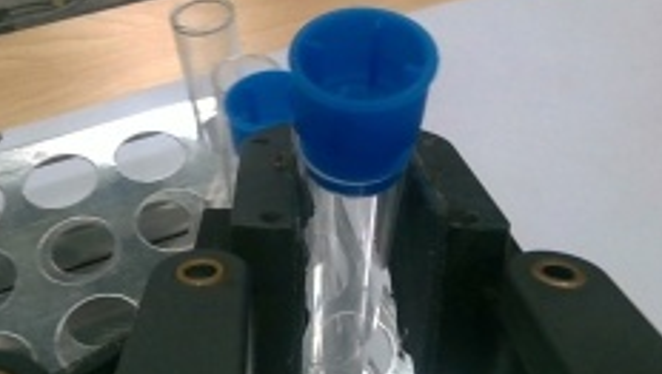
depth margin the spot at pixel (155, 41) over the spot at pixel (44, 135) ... 8.4 cm.
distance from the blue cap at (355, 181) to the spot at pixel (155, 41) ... 29.6 cm.
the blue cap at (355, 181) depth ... 8.1 cm.
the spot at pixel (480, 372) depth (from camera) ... 8.8 cm.
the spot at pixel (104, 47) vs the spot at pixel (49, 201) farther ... The spot at pixel (104, 47).
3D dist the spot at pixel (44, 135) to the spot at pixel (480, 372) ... 23.2 cm.
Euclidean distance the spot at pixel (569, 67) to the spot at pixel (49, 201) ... 27.1 cm.
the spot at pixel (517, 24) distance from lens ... 35.0 cm.
